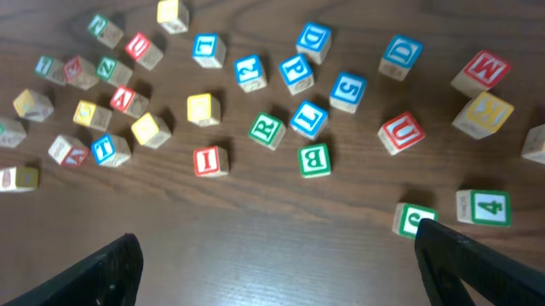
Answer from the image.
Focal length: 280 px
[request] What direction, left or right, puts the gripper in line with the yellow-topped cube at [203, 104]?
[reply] left
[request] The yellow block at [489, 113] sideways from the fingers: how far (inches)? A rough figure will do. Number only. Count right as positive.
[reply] 8
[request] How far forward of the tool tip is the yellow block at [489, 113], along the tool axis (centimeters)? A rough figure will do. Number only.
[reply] 18
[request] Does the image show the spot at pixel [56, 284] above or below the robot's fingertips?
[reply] below
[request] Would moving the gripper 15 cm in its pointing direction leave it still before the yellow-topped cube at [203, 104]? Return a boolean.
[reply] true
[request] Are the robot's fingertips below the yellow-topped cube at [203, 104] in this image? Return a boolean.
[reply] true
